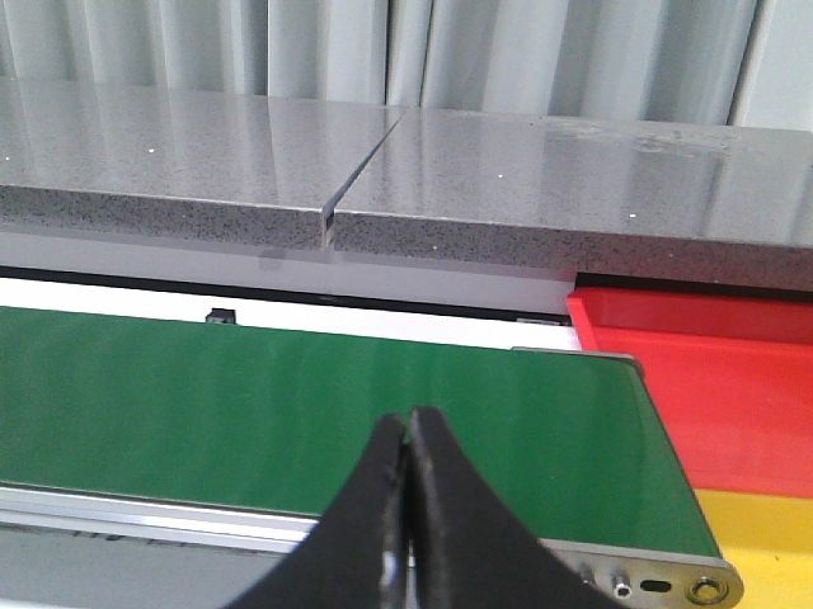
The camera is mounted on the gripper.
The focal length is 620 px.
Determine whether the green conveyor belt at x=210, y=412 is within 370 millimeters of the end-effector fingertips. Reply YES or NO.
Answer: YES
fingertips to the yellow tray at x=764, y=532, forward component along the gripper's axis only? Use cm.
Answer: about 17.5 centimeters
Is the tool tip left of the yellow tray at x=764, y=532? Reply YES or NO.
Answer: YES
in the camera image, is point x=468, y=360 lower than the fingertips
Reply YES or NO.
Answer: NO
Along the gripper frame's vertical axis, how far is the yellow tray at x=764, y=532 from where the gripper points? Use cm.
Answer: 17.0 centimeters down
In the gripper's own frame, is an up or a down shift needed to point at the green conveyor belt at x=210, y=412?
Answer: down
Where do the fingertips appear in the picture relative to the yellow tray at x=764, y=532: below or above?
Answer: above
